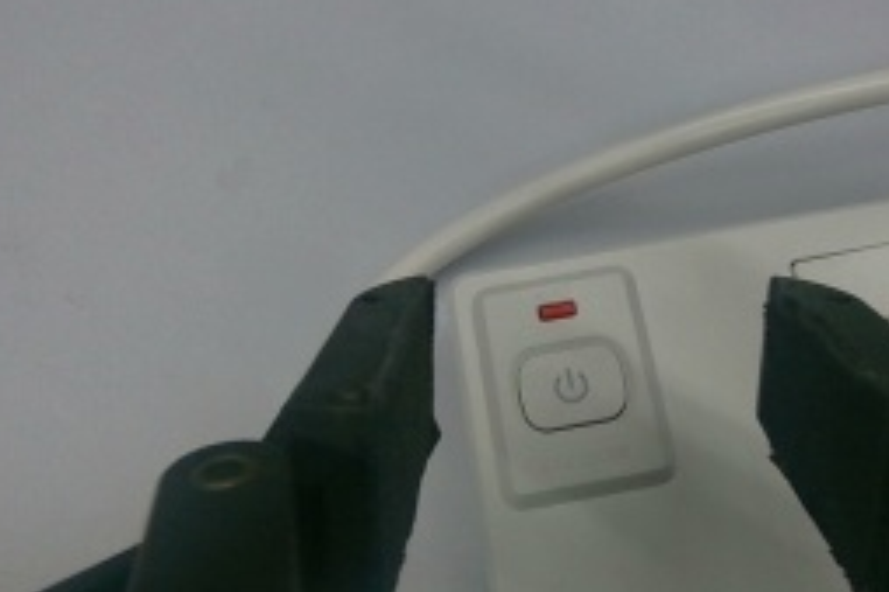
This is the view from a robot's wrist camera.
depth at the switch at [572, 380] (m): 0.130
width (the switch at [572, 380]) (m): 0.018
